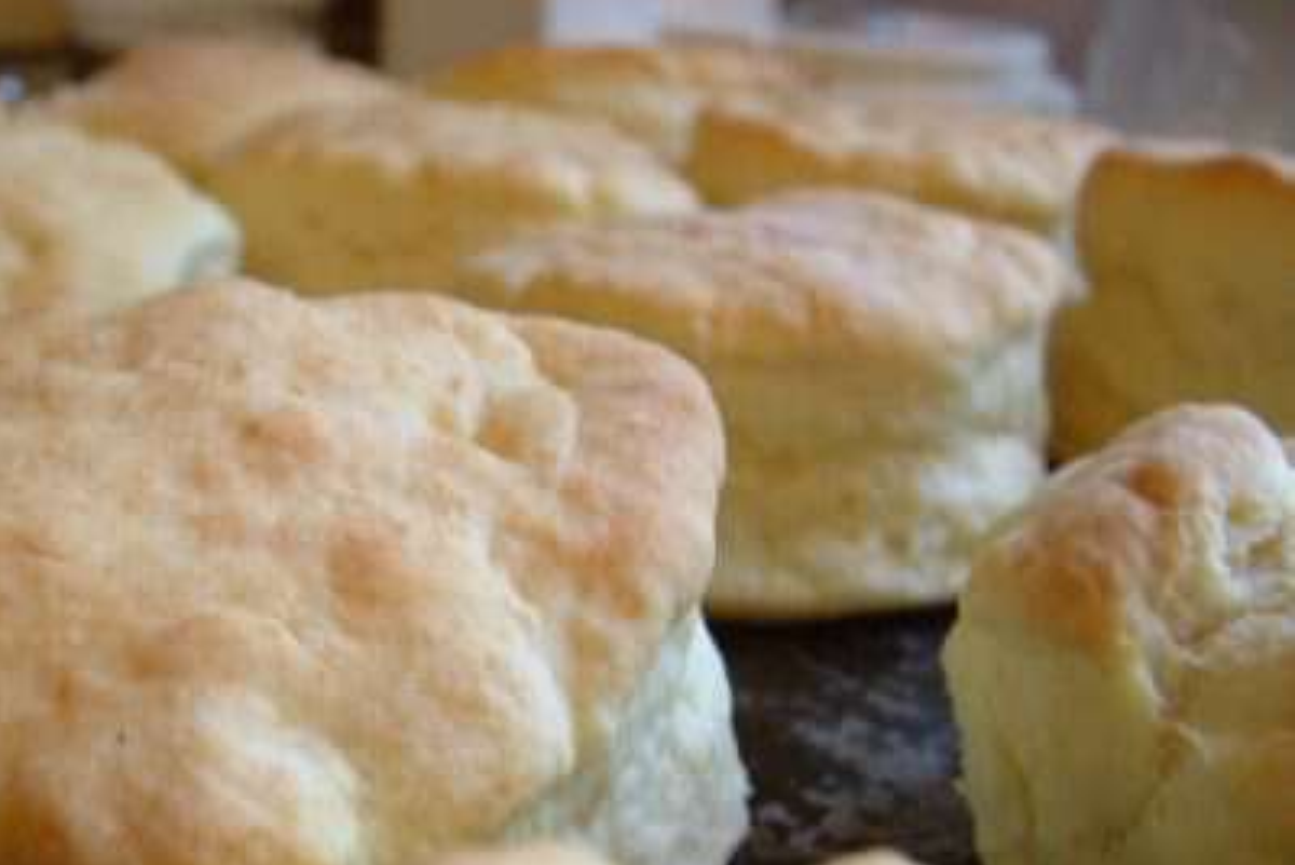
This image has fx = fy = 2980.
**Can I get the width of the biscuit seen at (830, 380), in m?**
0.060 metres

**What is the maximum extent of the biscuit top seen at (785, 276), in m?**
0.066 metres

